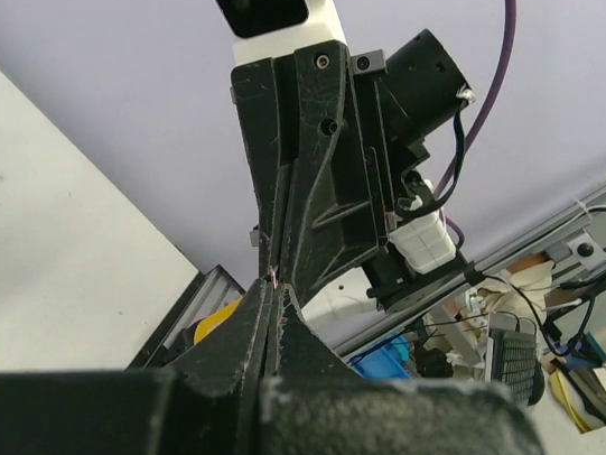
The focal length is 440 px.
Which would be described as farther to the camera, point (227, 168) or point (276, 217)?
point (227, 168)

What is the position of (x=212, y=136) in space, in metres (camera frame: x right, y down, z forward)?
(-0.163, -0.163, 0.788)

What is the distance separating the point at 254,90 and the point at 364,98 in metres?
0.055

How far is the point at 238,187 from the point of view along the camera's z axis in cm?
82.0

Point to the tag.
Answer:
[213,324]

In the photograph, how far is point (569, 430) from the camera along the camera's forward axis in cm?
224.1

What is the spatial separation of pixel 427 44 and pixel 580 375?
2763 mm

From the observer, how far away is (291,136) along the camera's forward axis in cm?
19.7

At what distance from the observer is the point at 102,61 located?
0.765 metres

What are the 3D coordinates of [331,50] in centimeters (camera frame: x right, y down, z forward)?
(1.2, -7.7, 19.5)

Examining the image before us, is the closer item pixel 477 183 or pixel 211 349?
pixel 211 349

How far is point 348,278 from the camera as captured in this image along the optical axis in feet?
1.884

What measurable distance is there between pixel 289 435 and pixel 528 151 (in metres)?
0.775

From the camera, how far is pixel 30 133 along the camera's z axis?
707 mm

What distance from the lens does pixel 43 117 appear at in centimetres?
75.4

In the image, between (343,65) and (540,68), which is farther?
(540,68)

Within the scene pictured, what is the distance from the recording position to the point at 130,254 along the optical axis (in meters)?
0.726

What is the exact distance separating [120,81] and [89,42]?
0.266ft
